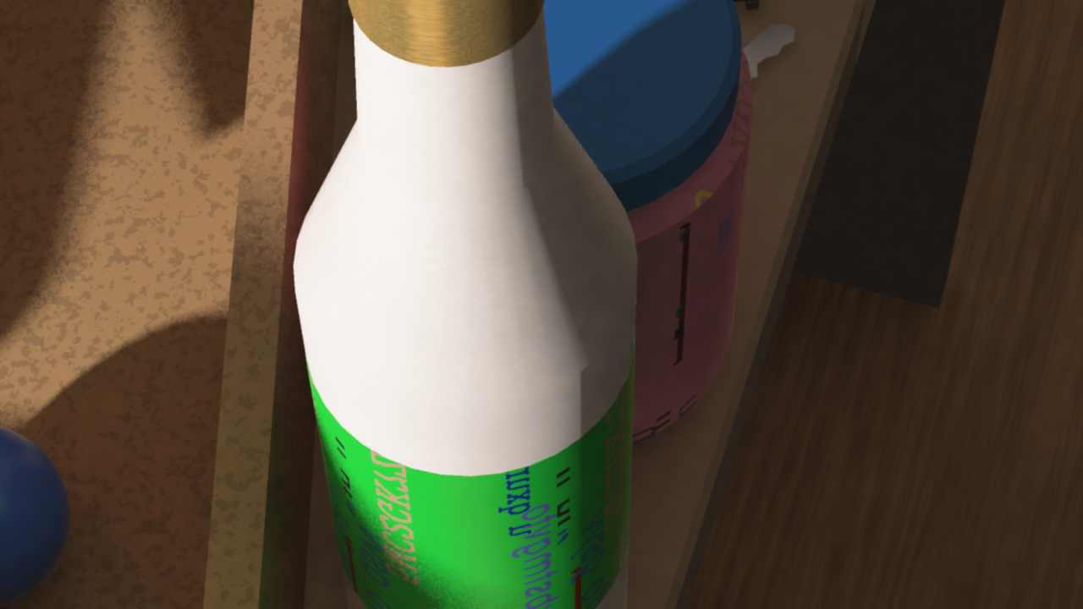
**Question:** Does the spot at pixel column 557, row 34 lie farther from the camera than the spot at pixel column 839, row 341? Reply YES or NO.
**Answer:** NO.

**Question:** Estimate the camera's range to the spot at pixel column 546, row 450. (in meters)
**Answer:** About 0.479 m.

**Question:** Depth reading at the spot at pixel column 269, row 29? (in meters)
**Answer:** 0.583 m or so.

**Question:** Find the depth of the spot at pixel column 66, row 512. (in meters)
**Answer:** The spot at pixel column 66, row 512 sits about 0.579 m away.

